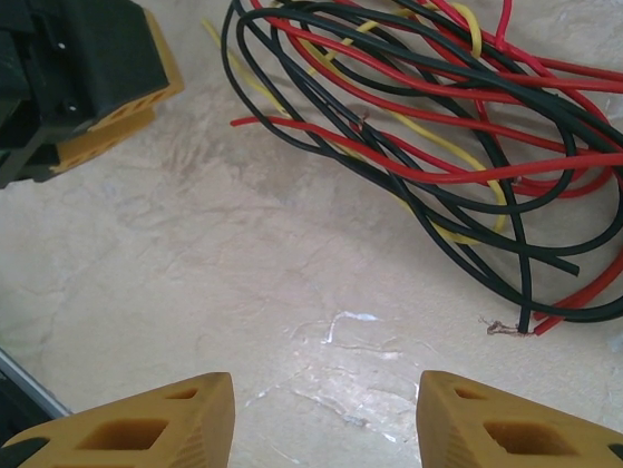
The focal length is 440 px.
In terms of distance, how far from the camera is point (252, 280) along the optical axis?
225mm

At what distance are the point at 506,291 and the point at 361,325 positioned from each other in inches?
2.56

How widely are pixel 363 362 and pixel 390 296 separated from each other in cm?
3.2

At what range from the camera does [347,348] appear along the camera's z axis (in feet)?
0.658

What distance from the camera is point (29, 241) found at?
1.015 ft

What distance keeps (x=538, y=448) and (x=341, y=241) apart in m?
0.140

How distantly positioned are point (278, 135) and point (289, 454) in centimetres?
15.5

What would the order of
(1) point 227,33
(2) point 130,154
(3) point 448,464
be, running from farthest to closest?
1. (2) point 130,154
2. (1) point 227,33
3. (3) point 448,464

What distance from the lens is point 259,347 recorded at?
221 millimetres

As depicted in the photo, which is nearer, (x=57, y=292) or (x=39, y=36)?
(x=39, y=36)

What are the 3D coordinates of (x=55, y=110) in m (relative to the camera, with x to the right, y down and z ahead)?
(-0.088, -0.042, 0.153)

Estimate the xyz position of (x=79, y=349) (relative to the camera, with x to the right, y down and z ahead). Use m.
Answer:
(-0.146, 0.073, 0.280)

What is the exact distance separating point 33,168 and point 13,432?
0.203m

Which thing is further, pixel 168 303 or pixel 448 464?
pixel 168 303

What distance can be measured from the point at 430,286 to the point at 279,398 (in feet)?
0.304

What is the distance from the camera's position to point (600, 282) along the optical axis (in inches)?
6.05

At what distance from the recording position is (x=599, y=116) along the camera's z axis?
15.3 centimetres

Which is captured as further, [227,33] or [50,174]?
[227,33]

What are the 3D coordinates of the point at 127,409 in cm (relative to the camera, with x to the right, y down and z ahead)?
(-3.1, 3.0, 7.5)

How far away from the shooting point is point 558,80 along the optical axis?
0.146m

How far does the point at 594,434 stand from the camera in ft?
0.214

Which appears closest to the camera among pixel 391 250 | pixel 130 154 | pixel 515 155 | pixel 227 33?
pixel 515 155

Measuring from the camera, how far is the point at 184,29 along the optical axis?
257mm
